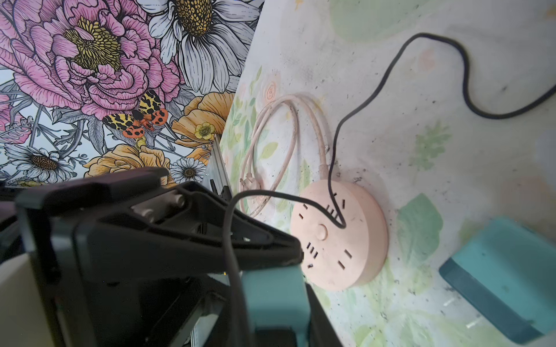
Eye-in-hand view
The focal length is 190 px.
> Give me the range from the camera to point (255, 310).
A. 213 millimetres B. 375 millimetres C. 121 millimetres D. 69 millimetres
D.
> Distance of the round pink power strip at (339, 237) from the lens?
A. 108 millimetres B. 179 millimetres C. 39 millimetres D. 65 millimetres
B.
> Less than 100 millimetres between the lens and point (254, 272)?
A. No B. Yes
B.
